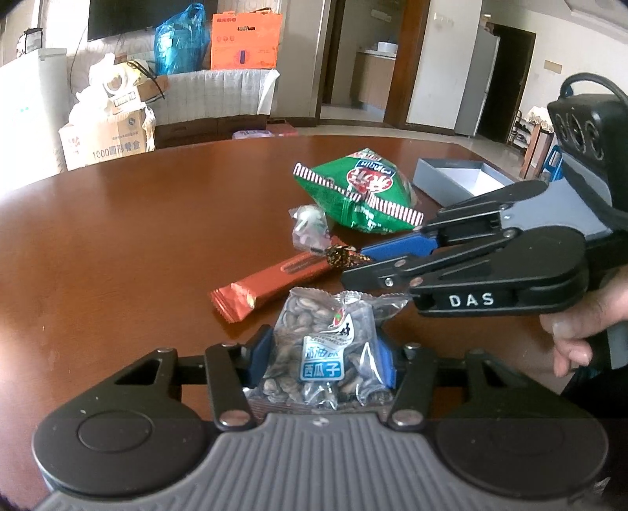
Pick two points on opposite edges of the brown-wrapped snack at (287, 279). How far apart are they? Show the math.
True size ~ 8.9 cm
Opposite edges: (217, 309), (335, 260)
Size in the image = sqrt((335 - 217)**2 + (309 - 260)**2) = 128 px
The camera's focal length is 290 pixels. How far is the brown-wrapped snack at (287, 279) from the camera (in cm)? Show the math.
Depth = focal length * true size / size in the image = 290 * 8.9 / 128 = 20.2 cm
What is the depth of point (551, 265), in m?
0.09
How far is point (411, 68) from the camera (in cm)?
235.4
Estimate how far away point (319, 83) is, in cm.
207.4
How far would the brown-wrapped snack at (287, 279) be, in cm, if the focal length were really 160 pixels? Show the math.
Depth = focal length * true size / size in the image = 160 * 8.9 / 128 = 11.1 cm
